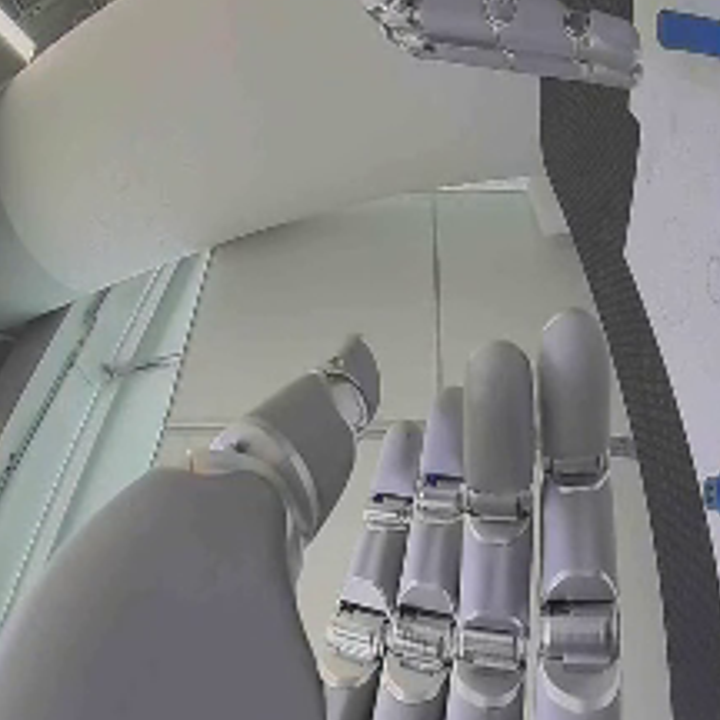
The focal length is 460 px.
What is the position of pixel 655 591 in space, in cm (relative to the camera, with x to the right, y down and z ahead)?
(68.9, 36.0, 86.8)

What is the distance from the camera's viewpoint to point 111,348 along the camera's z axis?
2125mm

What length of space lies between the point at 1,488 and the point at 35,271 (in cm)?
72.5

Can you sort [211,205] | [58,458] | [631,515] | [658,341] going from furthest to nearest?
[58,458] > [211,205] > [631,515] > [658,341]

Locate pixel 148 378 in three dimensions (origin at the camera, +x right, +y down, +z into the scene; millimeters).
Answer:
(-993, 34, 2007)

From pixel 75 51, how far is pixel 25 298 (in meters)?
0.807

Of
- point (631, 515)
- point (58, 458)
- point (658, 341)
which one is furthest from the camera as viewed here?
point (58, 458)

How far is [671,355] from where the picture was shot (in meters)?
0.317

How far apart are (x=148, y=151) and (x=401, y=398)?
0.922 m

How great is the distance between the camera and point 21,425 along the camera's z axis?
5.001 ft

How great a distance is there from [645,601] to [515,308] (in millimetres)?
764

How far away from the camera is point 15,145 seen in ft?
4.018

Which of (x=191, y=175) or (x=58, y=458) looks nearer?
(x=191, y=175)

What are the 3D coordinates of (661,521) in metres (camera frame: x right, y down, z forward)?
(0.261, 0.089, 0.337)

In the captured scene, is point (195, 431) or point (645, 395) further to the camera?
point (195, 431)

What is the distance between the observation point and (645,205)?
1.128 ft

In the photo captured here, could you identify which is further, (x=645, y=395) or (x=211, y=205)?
(x=211, y=205)

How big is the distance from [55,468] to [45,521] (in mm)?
205

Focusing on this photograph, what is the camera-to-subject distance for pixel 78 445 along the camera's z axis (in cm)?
181.6

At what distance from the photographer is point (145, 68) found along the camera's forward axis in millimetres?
1116

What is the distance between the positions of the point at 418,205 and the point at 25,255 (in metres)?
1.458

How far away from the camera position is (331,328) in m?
1.477

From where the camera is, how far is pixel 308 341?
58.02 inches
